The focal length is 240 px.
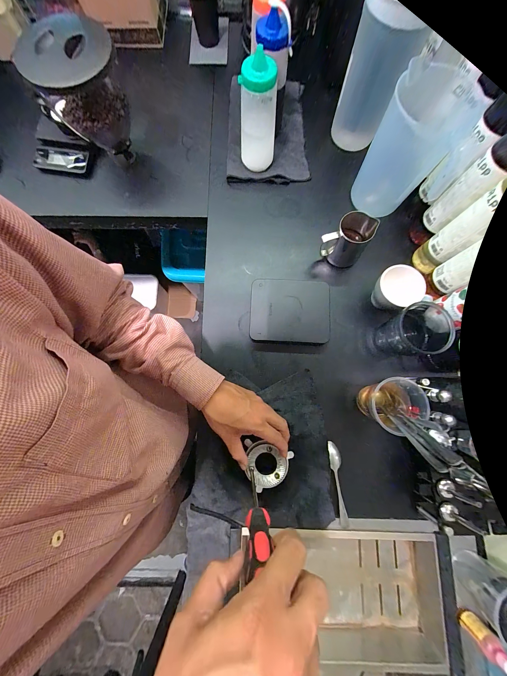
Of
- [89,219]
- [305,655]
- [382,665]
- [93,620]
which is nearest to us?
[305,655]

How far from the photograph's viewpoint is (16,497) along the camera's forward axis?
16.4cm

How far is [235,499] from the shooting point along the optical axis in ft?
1.409

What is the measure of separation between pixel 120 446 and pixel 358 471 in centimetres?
40.8

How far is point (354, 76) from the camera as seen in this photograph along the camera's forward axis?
0.481 metres

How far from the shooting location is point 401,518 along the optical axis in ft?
1.391

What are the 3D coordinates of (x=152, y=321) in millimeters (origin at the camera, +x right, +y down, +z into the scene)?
(-153, -25, 356)

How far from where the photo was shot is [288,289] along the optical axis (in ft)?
1.574

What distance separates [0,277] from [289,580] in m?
0.303

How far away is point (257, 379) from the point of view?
0.471 meters

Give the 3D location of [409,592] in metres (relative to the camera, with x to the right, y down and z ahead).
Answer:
(0.286, 0.467, 0.433)

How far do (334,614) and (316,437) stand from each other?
0.314 m

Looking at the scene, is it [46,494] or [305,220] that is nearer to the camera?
[46,494]

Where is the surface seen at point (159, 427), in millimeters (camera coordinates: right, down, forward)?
(-144, 137, 362)

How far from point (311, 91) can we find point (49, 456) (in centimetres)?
96.3

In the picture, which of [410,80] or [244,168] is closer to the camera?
[410,80]

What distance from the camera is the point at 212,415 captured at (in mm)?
353

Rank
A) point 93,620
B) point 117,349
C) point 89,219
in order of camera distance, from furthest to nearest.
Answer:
1. point 93,620
2. point 89,219
3. point 117,349

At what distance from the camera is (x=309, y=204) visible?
22.01 inches

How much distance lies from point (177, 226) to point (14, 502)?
1.848 ft

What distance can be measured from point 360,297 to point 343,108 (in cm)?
44.4

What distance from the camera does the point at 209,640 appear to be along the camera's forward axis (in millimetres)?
136

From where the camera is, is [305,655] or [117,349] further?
[117,349]
